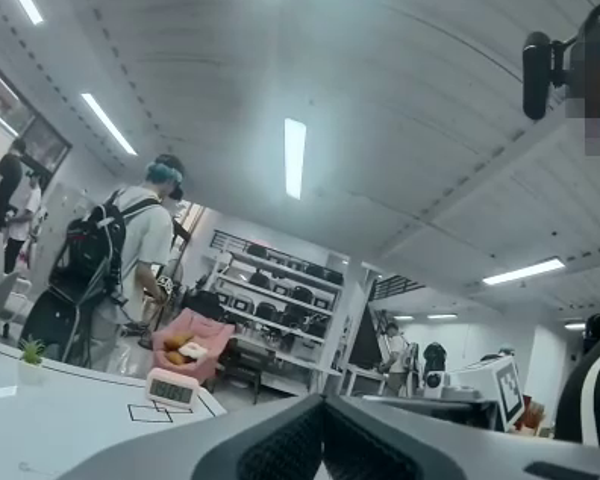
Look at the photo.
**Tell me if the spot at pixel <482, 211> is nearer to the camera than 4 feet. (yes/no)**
No

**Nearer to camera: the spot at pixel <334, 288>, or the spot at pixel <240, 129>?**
When the spot at pixel <334, 288> and the spot at pixel <240, 129> are compared by distance to the camera, the closer is the spot at pixel <240, 129>.

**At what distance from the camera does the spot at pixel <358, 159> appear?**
The camera sees the spot at pixel <358, 159> at a depth of 7.9 feet.

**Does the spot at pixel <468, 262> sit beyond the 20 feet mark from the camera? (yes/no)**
No

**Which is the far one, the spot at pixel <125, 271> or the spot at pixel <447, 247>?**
Of the spot at pixel <125, 271> and the spot at pixel <447, 247>, the one sitting further away is the spot at pixel <447, 247>.

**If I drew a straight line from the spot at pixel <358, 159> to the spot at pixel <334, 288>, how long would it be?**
Between the spot at pixel <358, 159> and the spot at pixel <334, 288>, the distance is 6.6 feet.

